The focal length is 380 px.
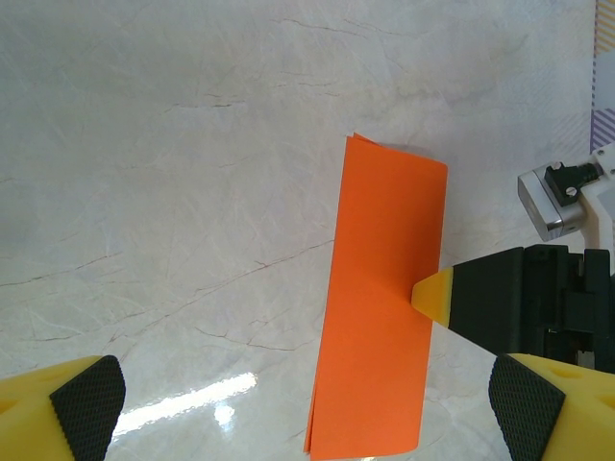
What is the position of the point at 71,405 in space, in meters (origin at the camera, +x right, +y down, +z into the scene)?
(-0.046, 0.034, 0.074)

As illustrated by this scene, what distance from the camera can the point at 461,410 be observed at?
331 millimetres

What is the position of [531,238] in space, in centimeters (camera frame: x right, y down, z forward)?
(25.6, 0.8, 41.8)

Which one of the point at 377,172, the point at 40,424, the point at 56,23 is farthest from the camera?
the point at 377,172

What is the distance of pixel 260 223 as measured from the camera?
0.19 m

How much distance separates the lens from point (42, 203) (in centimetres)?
13.1

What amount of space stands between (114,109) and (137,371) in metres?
0.10

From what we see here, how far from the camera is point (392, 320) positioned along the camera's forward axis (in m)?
0.26

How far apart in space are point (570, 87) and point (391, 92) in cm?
37.7

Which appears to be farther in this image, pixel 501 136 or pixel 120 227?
pixel 501 136

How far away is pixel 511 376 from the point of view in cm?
8.4

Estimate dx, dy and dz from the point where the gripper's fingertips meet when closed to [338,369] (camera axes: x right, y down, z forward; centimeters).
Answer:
(2.2, 4.9, 13.7)

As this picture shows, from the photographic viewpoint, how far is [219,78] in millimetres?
172

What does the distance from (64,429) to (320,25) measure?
21.3cm

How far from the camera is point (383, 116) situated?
0.25 metres

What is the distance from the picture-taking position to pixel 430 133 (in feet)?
0.92

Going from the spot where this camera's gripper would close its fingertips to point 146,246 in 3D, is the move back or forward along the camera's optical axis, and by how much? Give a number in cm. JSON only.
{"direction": "forward", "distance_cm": 6.2}

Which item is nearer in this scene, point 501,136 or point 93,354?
point 93,354

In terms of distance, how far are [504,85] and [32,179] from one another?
38.8 cm

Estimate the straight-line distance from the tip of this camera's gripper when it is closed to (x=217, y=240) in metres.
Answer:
0.10

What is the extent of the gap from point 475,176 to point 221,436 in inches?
11.12

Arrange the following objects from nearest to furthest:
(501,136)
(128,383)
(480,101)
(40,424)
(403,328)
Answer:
(40,424) < (128,383) < (403,328) < (480,101) < (501,136)

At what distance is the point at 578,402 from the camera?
0.07m

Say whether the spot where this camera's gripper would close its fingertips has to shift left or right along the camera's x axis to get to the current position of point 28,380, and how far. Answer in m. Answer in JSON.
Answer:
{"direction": "left", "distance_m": 0.056}

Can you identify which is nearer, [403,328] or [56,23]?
[56,23]

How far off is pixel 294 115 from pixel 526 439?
0.17 metres

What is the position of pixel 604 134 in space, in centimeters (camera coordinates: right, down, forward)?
(47.5, -15.2, 58.6)
